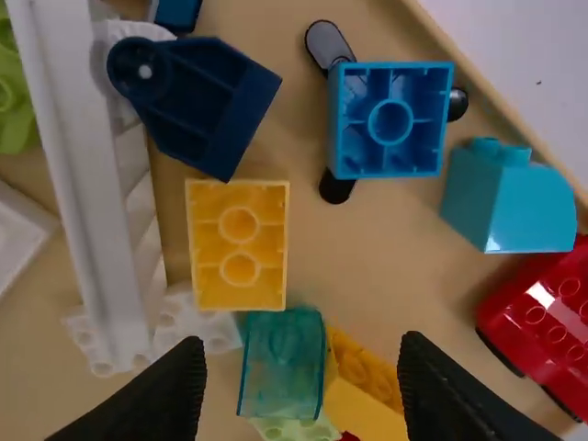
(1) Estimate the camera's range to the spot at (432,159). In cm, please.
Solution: 10.8 centimeters
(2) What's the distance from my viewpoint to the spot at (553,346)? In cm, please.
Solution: 14.9 centimeters
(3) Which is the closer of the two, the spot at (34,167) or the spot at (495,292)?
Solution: the spot at (34,167)
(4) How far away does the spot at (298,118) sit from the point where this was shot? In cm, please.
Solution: 12.7 centimeters
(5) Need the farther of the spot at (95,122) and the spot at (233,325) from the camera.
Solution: the spot at (233,325)
